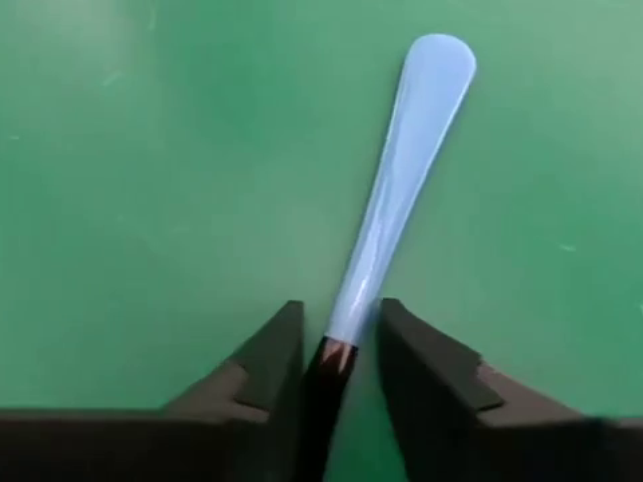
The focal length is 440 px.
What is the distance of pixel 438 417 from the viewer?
70mm

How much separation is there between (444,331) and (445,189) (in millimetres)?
31

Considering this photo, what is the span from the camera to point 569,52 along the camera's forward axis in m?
0.11

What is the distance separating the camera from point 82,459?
3.4 centimetres

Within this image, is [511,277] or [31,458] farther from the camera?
[511,277]

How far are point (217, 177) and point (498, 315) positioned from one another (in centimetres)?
6.6

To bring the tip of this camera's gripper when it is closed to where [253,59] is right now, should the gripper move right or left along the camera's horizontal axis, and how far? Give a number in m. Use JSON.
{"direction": "left", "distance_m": 0.021}

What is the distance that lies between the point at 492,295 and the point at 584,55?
0.220ft

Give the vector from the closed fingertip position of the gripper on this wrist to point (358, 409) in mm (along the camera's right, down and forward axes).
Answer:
(3, 16, -19)

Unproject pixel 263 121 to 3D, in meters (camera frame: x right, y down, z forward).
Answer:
(-0.013, -0.027, 0.098)

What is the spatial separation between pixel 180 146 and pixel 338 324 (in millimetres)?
52

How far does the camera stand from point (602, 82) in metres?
0.11

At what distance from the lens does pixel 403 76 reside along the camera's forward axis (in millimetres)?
103

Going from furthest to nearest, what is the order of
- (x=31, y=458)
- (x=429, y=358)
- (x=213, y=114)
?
(x=213, y=114) > (x=429, y=358) > (x=31, y=458)

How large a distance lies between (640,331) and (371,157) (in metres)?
0.07

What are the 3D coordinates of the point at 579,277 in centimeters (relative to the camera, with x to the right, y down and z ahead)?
(5.5, 0.8, 9.6)

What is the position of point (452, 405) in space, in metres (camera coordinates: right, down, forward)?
(0.019, 0.024, 0.065)

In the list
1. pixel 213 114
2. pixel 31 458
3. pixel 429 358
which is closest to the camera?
pixel 31 458

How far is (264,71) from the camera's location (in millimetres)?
101

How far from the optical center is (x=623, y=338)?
0.09 m

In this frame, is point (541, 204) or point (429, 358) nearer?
point (429, 358)

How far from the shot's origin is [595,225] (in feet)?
0.32

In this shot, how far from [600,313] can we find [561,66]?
0.06m

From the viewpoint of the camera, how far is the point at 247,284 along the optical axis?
8.4cm

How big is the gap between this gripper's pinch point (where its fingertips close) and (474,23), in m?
0.08
